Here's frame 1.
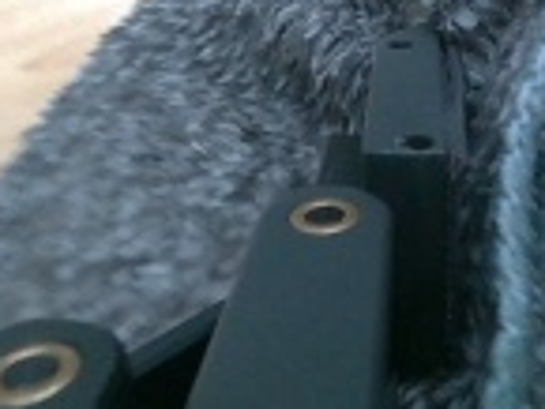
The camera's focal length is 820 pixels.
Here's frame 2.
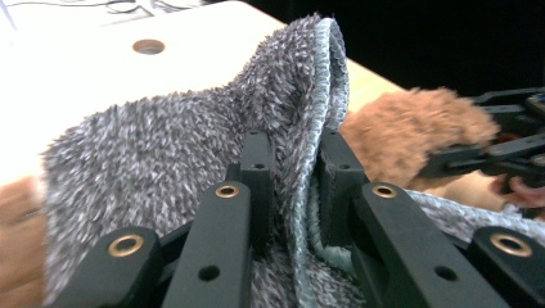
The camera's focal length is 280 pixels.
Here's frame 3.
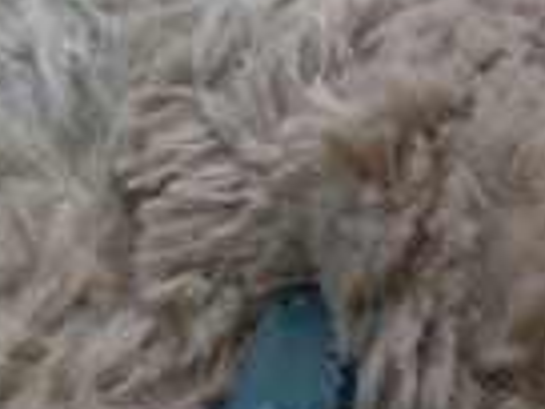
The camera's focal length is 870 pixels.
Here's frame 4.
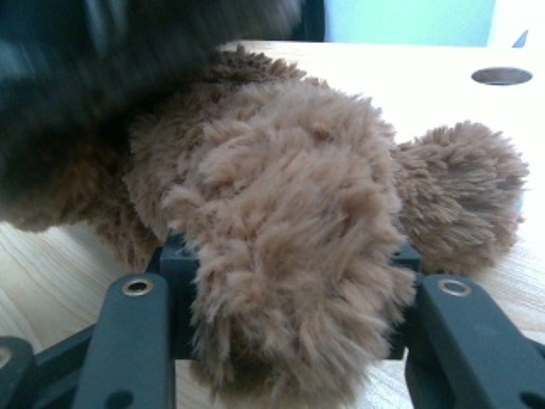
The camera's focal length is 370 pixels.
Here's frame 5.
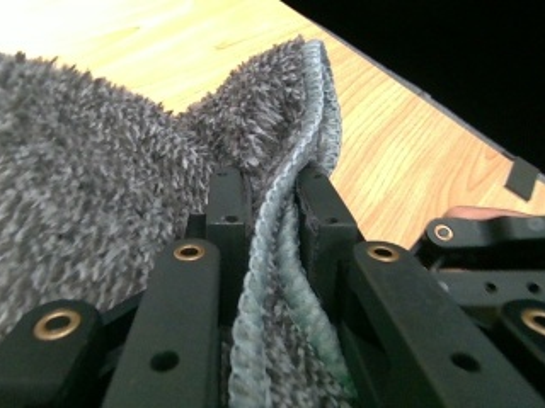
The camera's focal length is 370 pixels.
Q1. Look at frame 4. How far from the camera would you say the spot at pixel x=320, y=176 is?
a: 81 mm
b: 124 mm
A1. a

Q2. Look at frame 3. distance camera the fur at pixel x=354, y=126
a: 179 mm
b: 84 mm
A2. b

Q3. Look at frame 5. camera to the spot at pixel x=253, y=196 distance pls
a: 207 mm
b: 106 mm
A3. b

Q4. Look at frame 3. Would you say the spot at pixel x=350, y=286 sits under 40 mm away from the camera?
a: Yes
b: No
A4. b

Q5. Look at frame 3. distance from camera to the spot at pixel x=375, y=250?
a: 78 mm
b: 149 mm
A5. a

